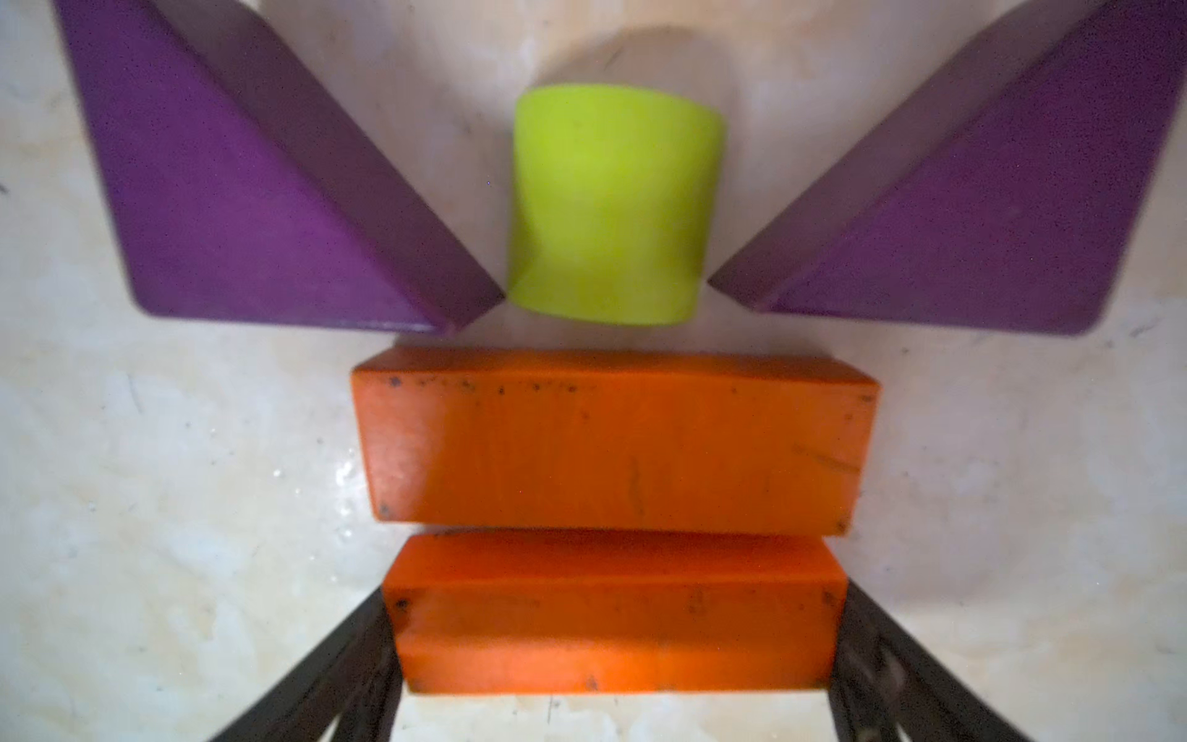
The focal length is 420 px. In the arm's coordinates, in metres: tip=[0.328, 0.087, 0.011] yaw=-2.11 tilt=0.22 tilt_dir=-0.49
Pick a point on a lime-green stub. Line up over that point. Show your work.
Lime-green stub: at (609, 206)
Spot straight below the gripper: (596, 604)
Offset right in the picture: about 0.002 m
Offset up in the picture: about 0.078 m
Picture right, in the arm's axes = (cos(yaw), sin(yaw)) = (cos(-2.11), sin(-2.11)) = (-0.513, -0.858)
Picture up, in the arm's axes = (-sin(yaw), cos(yaw)) = (0.858, -0.513)
Move = offset right * picture right + offset up * picture up = 0.002 * (-0.513, -0.858) + 0.078 * (0.858, -0.513) = (0.066, -0.042) m
New position = tip + move = (0.328, 0.087) + (0.066, -0.042) = (0.394, 0.045) m
Length of the move = sqrt(0.066^2 + (-0.042)^2) = 0.078 m
Lined up already (within 0.02 m)? 0.078 >= 0.02, so no
